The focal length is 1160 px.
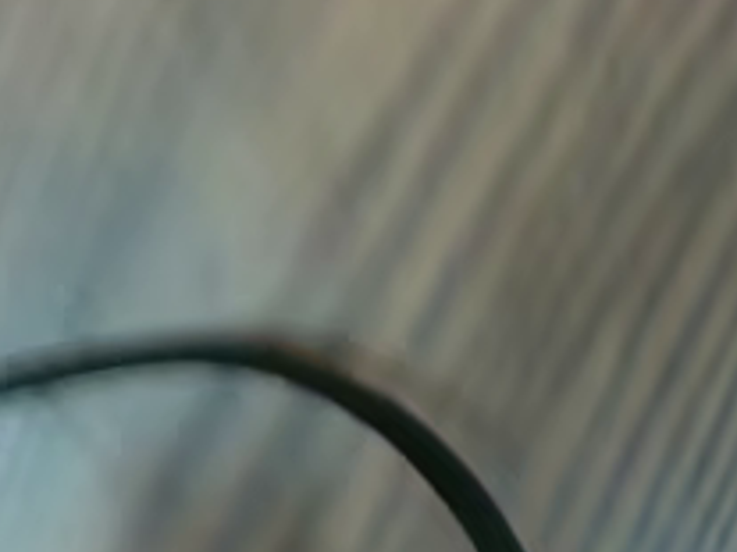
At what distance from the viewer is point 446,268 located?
0.178m

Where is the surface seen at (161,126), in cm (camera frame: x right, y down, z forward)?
(-3.2, -2.2, 17.9)

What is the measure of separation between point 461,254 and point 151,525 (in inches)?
2.50

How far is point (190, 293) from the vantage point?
6.99 inches

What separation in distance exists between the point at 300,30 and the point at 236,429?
0.061 m

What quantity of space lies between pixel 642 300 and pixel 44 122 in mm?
95

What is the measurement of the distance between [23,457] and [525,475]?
7.8cm

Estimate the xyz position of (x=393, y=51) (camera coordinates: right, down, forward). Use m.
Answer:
(0.004, -0.033, 0.180)

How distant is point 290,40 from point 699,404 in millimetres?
83

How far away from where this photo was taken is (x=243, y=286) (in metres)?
0.178

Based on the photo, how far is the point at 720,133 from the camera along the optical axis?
0.587ft

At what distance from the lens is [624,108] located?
0.588 ft

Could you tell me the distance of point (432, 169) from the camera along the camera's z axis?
7.03 inches

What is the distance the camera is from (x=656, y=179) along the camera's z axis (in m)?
0.179

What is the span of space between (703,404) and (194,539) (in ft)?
0.266

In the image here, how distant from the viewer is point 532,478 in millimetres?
176

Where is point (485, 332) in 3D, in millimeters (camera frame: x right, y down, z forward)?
(18, 9, 177)

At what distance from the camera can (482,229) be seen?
0.178 m
